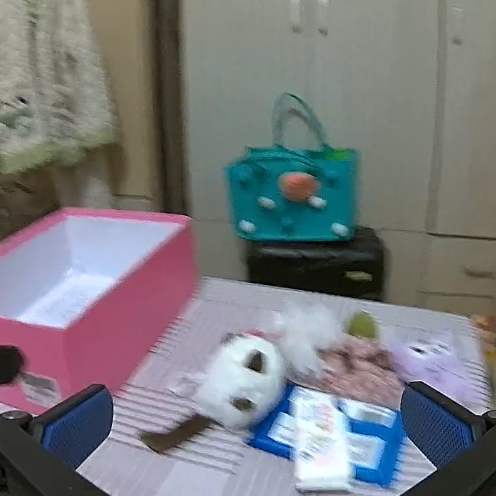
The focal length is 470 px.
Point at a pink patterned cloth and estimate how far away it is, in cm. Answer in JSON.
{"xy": [359, 363], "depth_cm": 42.0}
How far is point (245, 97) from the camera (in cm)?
114.4
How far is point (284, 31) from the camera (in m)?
1.05
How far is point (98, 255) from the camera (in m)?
0.61
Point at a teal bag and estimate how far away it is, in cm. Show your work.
Pixel: (294, 194)
Opposite edges: (227, 166), (357, 168)
Size in the image = sqrt((357 - 227)**2 + (168 - 166)**2) = 130 px
Real size ~ 29.6 cm
Distance = focal length * real size / size in the image = 470 * 29.6 / 130 = 107.0 cm
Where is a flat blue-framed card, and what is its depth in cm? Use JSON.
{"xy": [378, 448], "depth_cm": 34.8}
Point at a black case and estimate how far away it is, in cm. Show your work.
Pixel: (316, 266)
Opposite edges: (245, 247), (387, 265)
Size in the image = sqrt((387 - 245)**2 + (265 - 247)**2) = 143 px
Real size ~ 33.7 cm
Distance = focal length * real size / size in the image = 470 * 33.7 / 143 = 110.8 cm
